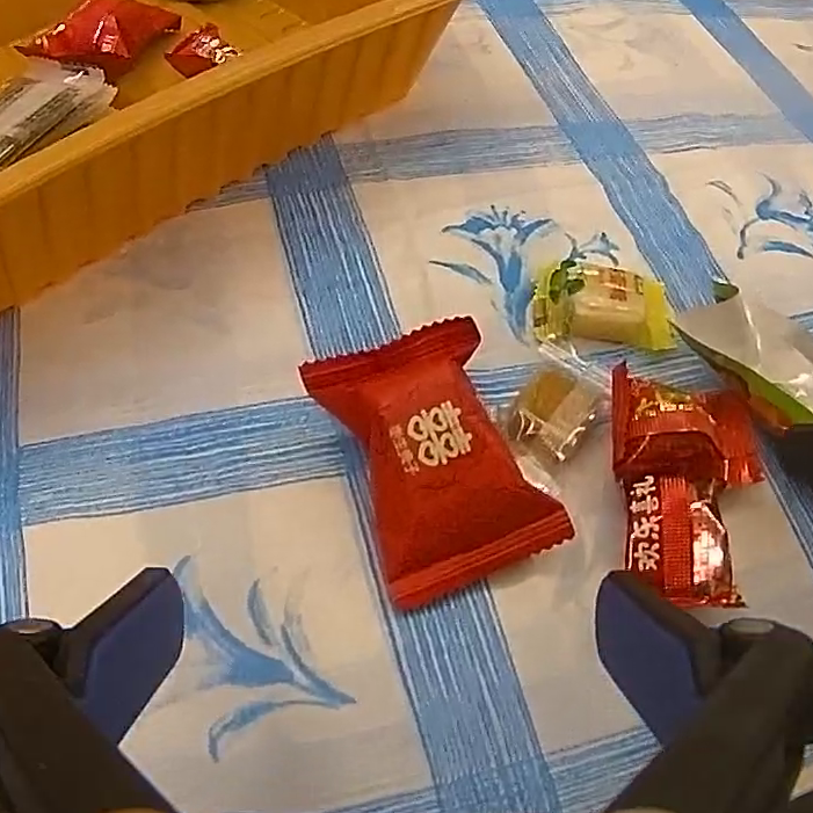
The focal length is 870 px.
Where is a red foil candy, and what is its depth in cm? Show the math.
Position in the image: (455, 500)
Edges: (392, 342), (486, 574)
Apparent size = sqrt((486 - 392)**2 + (574 - 342)**2) = 250 px
Real size ~ 6.4 cm
Distance = focal length * real size / apparent size = 870 * 6.4 / 250 = 22.3 cm
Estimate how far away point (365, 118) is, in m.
0.33
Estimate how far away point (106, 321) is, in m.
0.26
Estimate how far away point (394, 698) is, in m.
0.20
